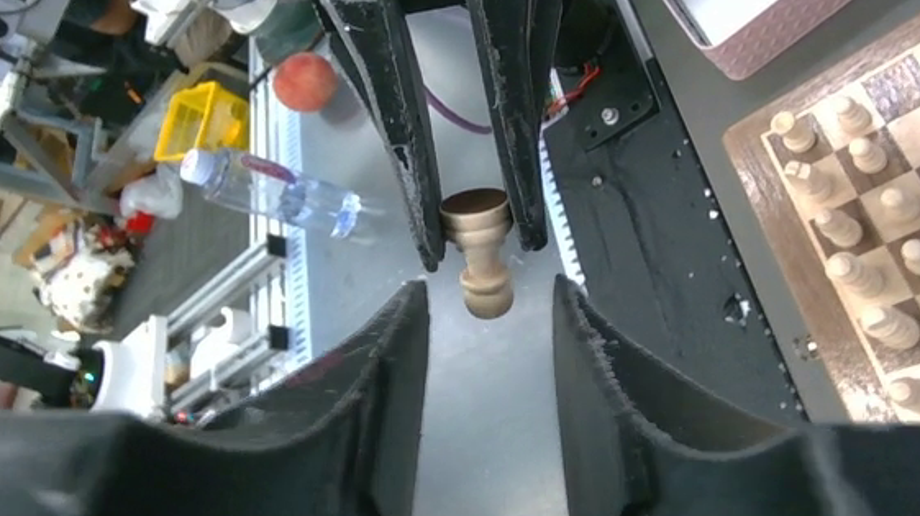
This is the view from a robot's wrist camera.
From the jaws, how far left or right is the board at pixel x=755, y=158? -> 0.160 meters right
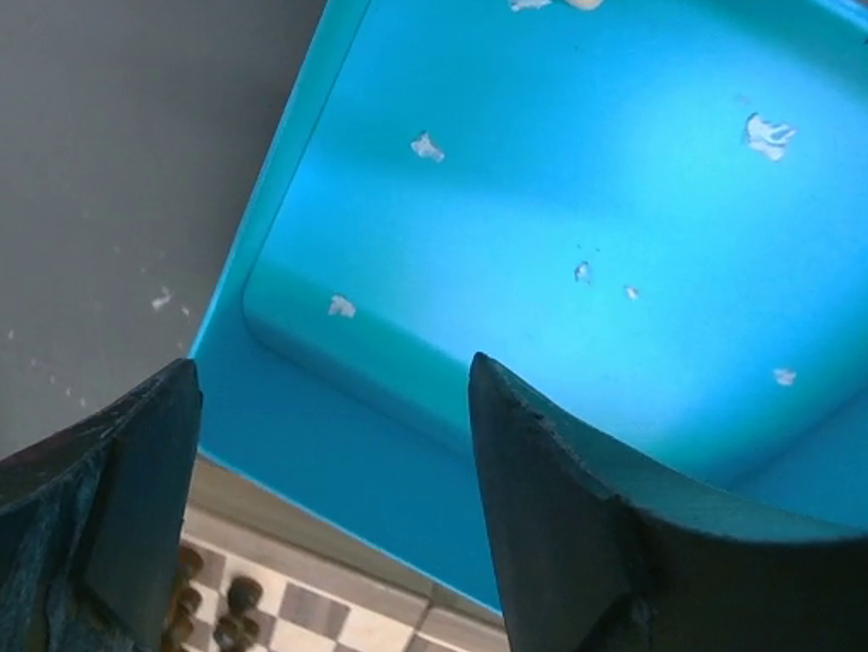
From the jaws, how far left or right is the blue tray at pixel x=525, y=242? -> 0.057 meters right
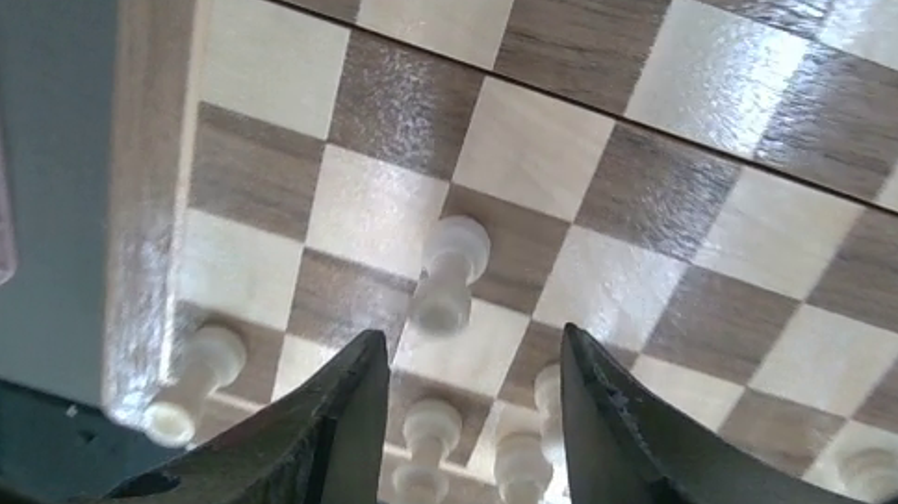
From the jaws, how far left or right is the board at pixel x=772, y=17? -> 0.061 meters right
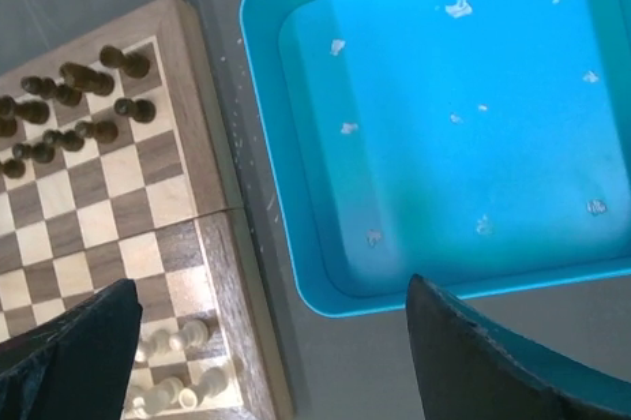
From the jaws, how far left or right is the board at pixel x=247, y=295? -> 0.021 meters left
